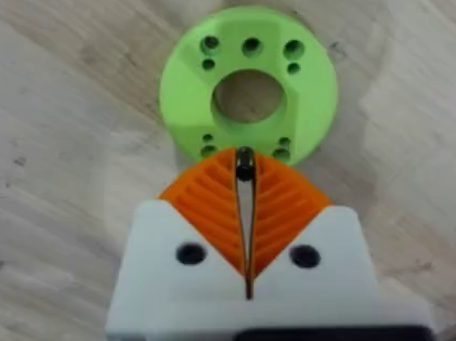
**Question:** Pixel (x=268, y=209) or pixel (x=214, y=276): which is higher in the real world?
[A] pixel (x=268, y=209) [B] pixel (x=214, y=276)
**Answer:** B

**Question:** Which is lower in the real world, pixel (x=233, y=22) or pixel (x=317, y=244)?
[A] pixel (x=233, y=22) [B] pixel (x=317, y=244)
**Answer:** A

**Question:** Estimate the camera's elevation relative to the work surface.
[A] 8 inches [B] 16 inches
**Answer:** A

